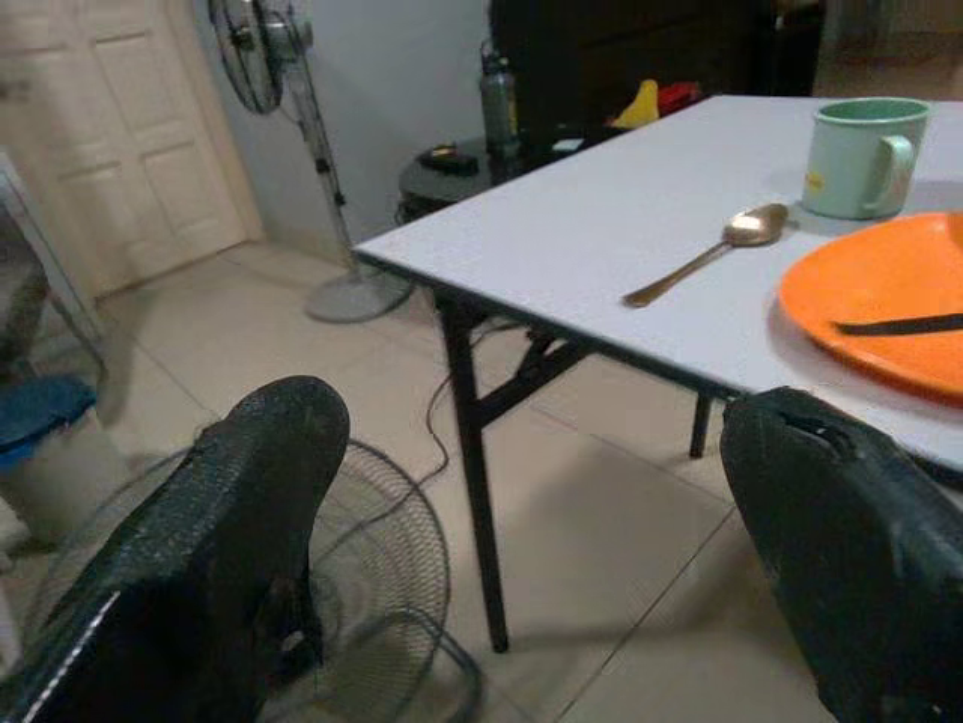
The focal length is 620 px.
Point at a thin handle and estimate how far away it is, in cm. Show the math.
Location: (900, 146)
Opposite edges: (883, 207), (901, 136)
Apparent size = √((901 − 883)² + (207 − 136)²) = 73 px
Real size ≈ 5.3 cm
Depth = focal length × real size / apparent size = 620 × 5.3 / 73 = 45.0 cm
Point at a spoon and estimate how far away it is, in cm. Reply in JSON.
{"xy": [757, 226], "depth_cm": 46.7}
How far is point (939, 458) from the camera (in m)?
0.27
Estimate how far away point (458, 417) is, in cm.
67.1
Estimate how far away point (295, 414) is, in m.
0.08
